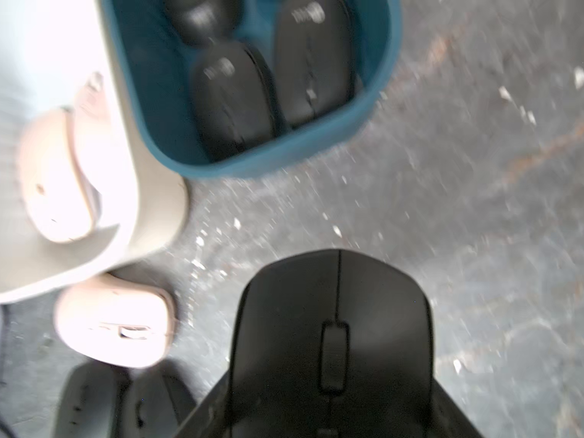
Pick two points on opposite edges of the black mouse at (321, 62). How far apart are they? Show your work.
Real span ≈ 5.5 cm
Opposite edges: (274, 64), (352, 62)
Span in pixels = √((352 - 274)² + (64 - 62)²) = 78 px
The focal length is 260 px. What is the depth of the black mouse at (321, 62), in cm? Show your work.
Depth = focal length · real span / span in pixels = 260 · 5.5 / 78 = 18.3 cm
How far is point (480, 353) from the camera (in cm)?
18.6
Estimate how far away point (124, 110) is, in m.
0.160
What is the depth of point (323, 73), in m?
0.175
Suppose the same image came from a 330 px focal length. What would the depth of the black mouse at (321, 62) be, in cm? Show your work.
Depth = focal length · real span / span in pixels = 330 · 5.5 / 78 = 23.3 cm
